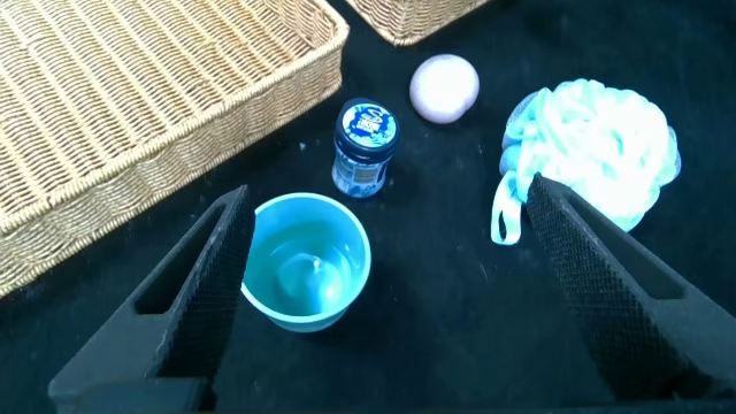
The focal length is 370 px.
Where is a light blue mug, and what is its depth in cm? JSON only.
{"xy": [307, 268], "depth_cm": 30.1}
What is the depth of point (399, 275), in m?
0.31
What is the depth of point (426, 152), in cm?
36.8
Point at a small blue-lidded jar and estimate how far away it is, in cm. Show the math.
Pixel: (366, 131)
Endpoints: (334, 139), (390, 158)
Apparent size = sqrt((390 - 334)^2 + (158 - 139)^2) = 59 px
Physical size ≈ 4.5 cm
Distance from the camera = focal length * physical size / apparent size = 370 * 4.5 / 59 = 28.2 cm
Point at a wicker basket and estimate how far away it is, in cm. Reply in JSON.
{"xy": [150, 84], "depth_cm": 35.7}
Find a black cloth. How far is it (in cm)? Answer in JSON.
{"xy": [453, 338], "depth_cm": 29.5}
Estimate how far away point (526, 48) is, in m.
0.45
